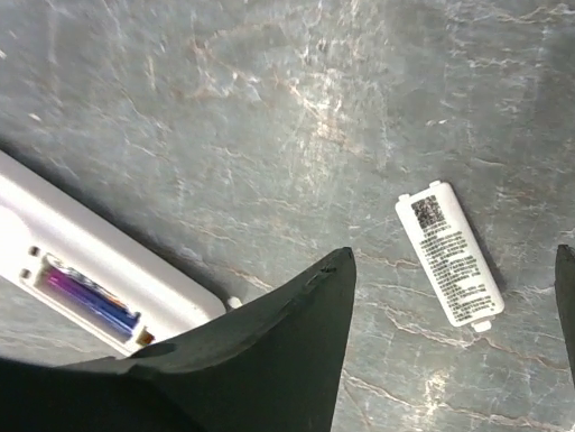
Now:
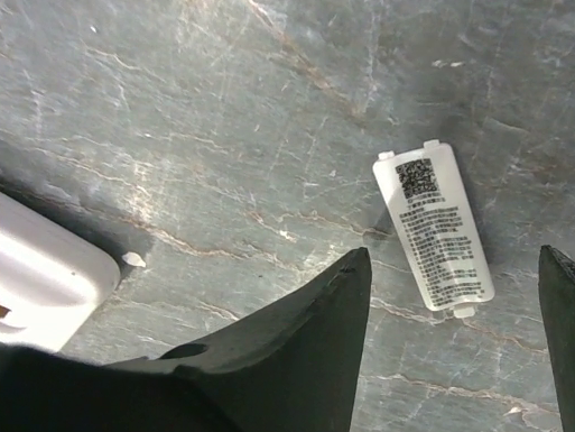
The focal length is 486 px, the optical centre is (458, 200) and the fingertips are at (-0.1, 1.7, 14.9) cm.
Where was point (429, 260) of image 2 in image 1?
[446, 280]
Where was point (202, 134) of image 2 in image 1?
[279, 196]
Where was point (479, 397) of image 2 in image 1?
[519, 426]
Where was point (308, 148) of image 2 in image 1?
[349, 198]
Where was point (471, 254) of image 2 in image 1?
[478, 271]
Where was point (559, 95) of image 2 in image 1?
[522, 133]
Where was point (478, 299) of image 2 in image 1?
[491, 312]
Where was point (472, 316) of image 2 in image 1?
[492, 333]
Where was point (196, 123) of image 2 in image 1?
[275, 189]
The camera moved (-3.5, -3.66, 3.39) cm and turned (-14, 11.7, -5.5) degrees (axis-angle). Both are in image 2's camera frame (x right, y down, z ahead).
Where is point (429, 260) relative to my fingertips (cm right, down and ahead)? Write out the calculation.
Match in image 1: (446, 280)
Lens distortion: small
Corrected for the turn = (446, 280) rotated by (14, -11.7, 5.5) degrees = (343, 154)
Shift in y = 154 − 260 = -106 px
Pixels from centre = 154 − 200 = -46 px
Depth = (focal length × move down − pixels from centre × move ahead) / shift = (486 × (-3.66) − (-46) × 3.39) / (-106) = (-1778.76 − (-155.94)) / (-106) = -1622.82 / (-106) = 15.3 cm
Right of the camera = (x − centre x) × depth / focal length = (429 − 458) × 15.3 / 486 = -0.9 cm
Down from the camera = (y − centre y) × depth / focal length = (260 − 200) × 15.3 / 486 = 1.9 cm
Offset = (right, down, depth) − fingertips = (-0.9, 1.9, 15.3) − (-0.1, 1.7, 14.9) = (-0.8, 0.2, 0.4) cm
Would closing now pinch that exact spot? yes
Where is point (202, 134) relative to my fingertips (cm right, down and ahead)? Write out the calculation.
Match in image 1: (279, 196)
Lens distortion: small
Corrected for the turn = (279, 196) rotated by (14, -11.7, 5.5) degrees = (152, 42)
Shift in y = 42 − 134 = -92 px
Pixels from centre = 42 − 200 = -158 px
Depth = (focal length × move down − pixels from centre × move ahead) / shift = (486 × (-3.66) − (-158) × 3.39) / (-92) = (-1778.76 − (-535.62)) / (-92) = -1243.14 / (-92) = 13.5 cm
Right of the camera = (x − centre x) × depth / focal length = (202 − 458) × 13.5 / 486 = -7.1 cm
Down from the camera = (y − centre y) × depth / focal length = (134 − 200) × 13.5 / 486 = -1.8 cm
Offset = (right, down, depth) − fingertips = (-7.1, -1.8, 13.5) − (-0.1, 1.7, 14.9) = (-7.0, -3.5, -1.4) cm
Would closing now pinch that exact spot? no
